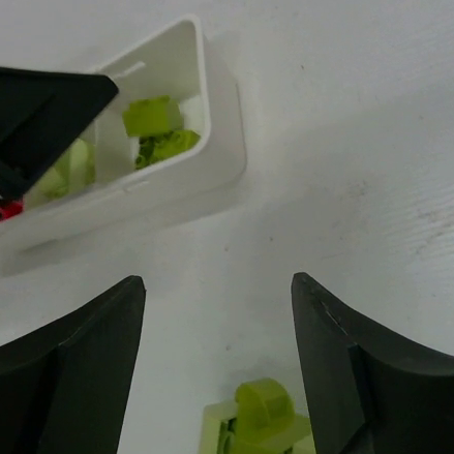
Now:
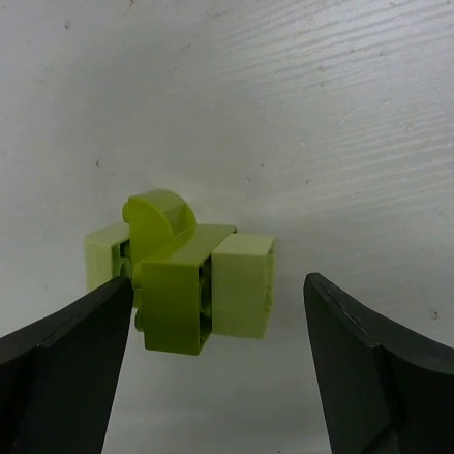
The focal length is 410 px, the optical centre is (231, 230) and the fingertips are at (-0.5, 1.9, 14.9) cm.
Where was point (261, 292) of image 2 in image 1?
out of view
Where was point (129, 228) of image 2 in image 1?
[238, 407]
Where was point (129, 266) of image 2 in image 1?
[233, 440]
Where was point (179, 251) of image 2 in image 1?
[270, 438]
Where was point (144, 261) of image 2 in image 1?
[241, 440]
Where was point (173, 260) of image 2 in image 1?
[263, 444]
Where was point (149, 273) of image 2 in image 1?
[242, 452]
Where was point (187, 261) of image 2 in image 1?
[272, 448]
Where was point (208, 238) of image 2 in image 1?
[296, 432]
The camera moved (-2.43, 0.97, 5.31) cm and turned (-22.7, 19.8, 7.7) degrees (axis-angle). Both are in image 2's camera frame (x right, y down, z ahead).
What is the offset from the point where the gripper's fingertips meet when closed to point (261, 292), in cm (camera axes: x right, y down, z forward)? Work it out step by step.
In image 1: out of view, so can't triangulate
Depth by eye ~ 14.2 cm
Right of the camera = (x - centre x) * depth / focal length = (261 - 231) * 14.2 / 410 = 1.0 cm
Down from the camera = (y - centre y) * depth / focal length = (292 - 230) * 14.2 / 410 = 2.1 cm
Offset = (right, down, depth) - fingertips = (1.0, 2.1, 14.2) - (-0.5, 1.9, 14.9) = (1.5, 0.2, -0.7) cm
Between the fingers? yes
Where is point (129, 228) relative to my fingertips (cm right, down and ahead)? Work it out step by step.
In image 1: (238, 407)
Lens distortion: small
With the camera's turn undone = (238, 407) rotated by (22.7, -19.8, -7.7) degrees = (108, 245)
Shift in x = 108 - 129 = -21 px
Pixels from centre = 108 - 231 = -123 px
Depth = (focal length * move right - pixels from centre * move ahead) / shift = (410 * (-2.43) - (-123) * 5.31) / (-21) = (-996.3 - (-653.13)) / (-21) = -343.17 / (-21) = 16.3 cm
Right of the camera = (x - centre x) * depth / focal length = (129 - 231) * 16.3 / 410 = -4.1 cm
Down from the camera = (y - centre y) * depth / focal length = (228 - 230) * 16.3 / 410 = -0.1 cm
Offset = (right, down, depth) - fingertips = (-4.1, -0.1, 16.3) - (-0.5, 1.9, 14.9) = (-3.6, -2.0, 1.4) cm
Between the fingers? no
